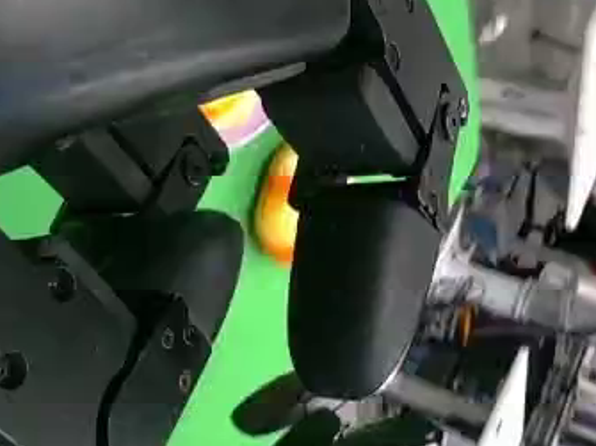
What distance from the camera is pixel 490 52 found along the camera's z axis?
3.269 metres

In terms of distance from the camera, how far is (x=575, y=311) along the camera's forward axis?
8.555 ft

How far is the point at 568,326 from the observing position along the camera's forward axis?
2.568m

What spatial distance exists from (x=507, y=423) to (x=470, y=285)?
103.2cm

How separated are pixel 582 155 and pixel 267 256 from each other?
1.024 metres

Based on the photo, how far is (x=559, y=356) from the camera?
3015 mm

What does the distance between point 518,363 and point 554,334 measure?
1012 mm

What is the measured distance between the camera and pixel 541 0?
11.555 ft

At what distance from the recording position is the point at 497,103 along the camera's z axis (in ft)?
4.911

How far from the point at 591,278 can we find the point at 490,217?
0.824 m

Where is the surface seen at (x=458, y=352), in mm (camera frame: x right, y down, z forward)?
(608, 496, 2615)

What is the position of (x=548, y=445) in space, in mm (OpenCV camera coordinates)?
(1085, 969, 2929)

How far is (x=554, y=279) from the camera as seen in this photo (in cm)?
261.7

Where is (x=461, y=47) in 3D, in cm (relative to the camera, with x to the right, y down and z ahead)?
(17.7, -19.1, 74.9)

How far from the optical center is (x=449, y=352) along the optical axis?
262.6 centimetres

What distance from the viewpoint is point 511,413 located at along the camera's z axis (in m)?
1.736

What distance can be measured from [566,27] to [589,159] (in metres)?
2.843

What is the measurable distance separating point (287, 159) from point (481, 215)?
2970mm
